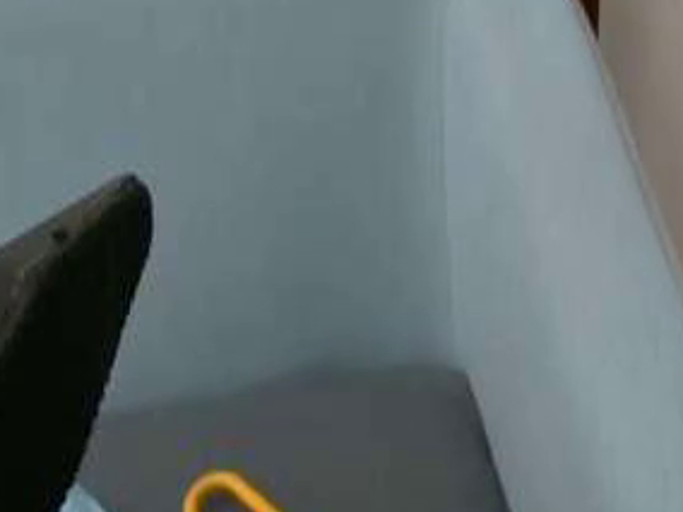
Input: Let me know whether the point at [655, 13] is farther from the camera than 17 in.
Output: Yep.
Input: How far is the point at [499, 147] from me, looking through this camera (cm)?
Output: Roughly 61.3 cm from the viewpoint.
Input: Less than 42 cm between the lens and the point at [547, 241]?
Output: Nope.
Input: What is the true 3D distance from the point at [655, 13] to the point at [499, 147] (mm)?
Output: I get 432 mm.
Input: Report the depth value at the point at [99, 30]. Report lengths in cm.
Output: About 71.4 cm from the camera.
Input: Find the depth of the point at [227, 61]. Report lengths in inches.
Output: Its depth is about 28.8 in.
